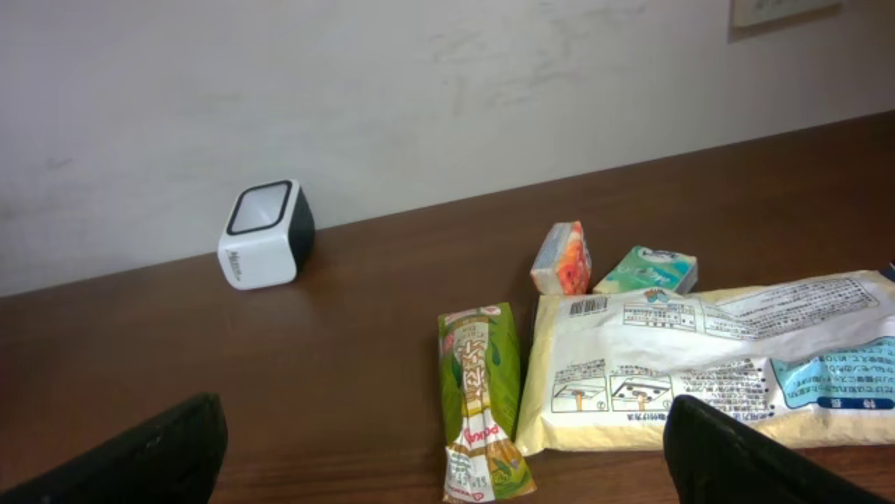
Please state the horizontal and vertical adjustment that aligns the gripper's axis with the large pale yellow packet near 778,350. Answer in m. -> right: 0.177 metres and down: 0.076 metres
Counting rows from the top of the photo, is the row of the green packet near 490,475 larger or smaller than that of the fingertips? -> larger
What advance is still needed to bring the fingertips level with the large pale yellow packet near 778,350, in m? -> 0.125 metres
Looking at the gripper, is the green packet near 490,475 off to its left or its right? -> right
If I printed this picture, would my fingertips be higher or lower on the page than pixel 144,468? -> higher
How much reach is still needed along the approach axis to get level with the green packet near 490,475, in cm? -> 8.9 centimetres
